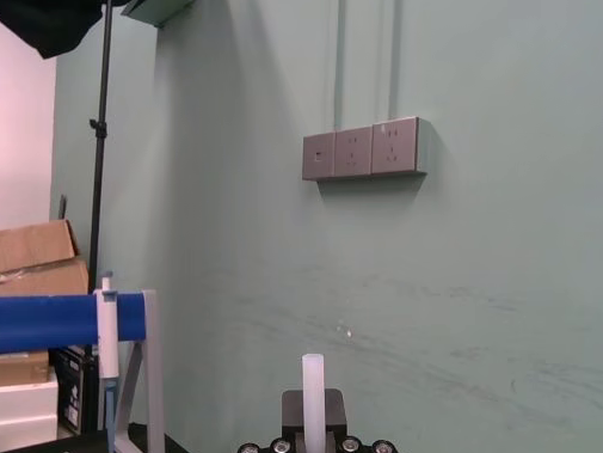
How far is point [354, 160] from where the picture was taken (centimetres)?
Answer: 84.3 centimetres.
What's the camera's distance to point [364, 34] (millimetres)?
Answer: 887 millimetres.
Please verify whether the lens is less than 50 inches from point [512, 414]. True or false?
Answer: True.
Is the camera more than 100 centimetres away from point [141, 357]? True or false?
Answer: False.
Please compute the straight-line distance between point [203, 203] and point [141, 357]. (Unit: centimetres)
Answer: 62.2 centimetres.
